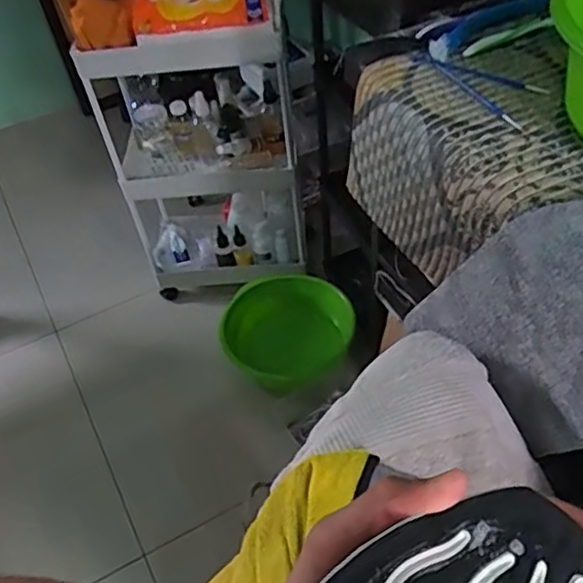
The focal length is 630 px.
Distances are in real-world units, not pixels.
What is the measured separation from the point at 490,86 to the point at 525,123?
67 mm

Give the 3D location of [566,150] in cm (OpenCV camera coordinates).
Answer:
(24.8, -12.7, 56.9)

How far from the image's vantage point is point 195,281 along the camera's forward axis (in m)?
1.521

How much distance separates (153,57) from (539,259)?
853 mm

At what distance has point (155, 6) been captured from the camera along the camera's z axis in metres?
1.068

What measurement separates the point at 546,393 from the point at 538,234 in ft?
0.490

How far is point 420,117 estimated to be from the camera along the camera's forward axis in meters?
0.617

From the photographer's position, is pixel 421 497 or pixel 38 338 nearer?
pixel 421 497

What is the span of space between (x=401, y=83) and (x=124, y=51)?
630mm

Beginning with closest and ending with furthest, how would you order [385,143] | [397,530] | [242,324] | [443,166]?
[397,530]
[443,166]
[385,143]
[242,324]

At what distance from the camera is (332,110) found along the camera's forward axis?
120.2 cm

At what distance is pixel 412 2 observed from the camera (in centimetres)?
75.0

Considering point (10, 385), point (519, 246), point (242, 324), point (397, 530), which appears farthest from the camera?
point (10, 385)

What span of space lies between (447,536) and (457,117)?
47.2 cm

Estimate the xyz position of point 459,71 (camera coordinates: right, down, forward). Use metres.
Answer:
(0.175, -0.228, 0.663)

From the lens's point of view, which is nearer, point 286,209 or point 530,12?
point 530,12

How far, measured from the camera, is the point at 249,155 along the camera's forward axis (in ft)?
4.322

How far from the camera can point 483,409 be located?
0.534m

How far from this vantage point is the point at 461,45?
0.676 m

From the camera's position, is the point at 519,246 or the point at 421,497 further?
the point at 519,246

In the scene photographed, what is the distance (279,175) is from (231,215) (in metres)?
0.149

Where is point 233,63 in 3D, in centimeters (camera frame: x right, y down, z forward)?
(-10.2, -40.2, 113.7)

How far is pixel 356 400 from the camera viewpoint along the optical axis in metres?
0.557
